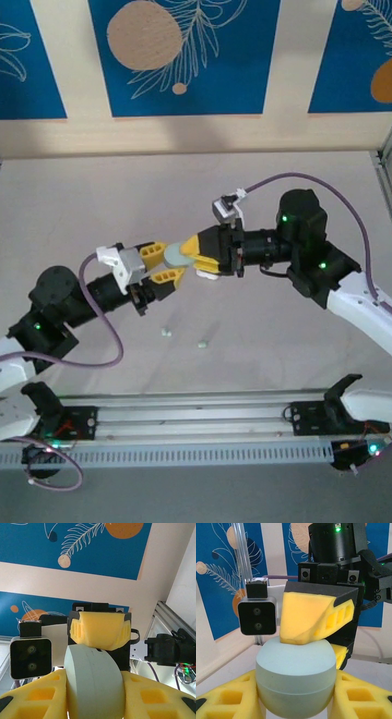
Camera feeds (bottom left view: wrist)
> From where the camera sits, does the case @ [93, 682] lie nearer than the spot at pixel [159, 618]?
Yes.
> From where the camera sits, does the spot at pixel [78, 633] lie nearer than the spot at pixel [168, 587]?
Yes.
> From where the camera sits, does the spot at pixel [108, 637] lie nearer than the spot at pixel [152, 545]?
Yes.
